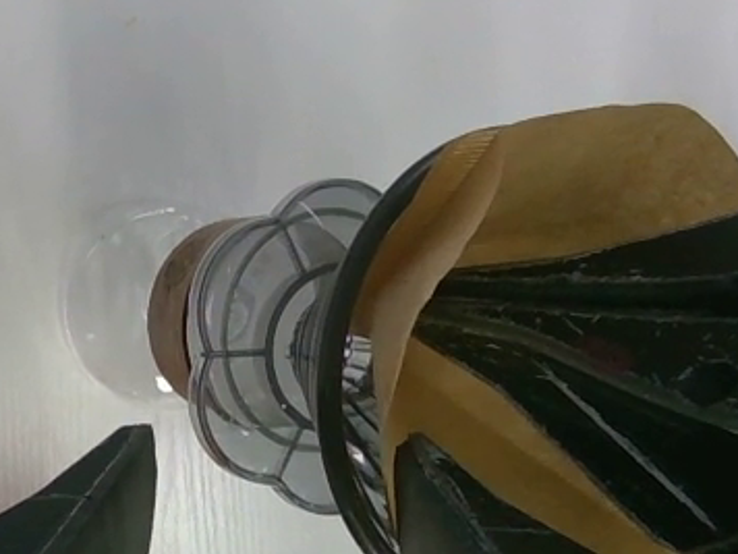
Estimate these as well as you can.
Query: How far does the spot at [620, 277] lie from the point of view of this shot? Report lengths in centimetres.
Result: about 14.9 cm
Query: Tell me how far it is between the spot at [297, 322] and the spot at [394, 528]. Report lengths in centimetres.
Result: about 6.4 cm
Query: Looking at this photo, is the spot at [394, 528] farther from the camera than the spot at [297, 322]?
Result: no
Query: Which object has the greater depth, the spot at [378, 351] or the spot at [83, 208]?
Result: the spot at [83, 208]
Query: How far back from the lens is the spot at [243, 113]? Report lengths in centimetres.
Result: about 36.5 cm
